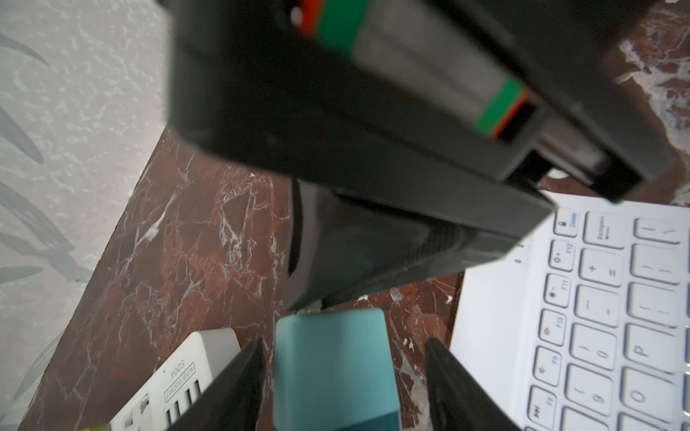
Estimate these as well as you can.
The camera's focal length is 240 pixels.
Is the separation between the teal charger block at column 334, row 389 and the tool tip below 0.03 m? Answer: yes
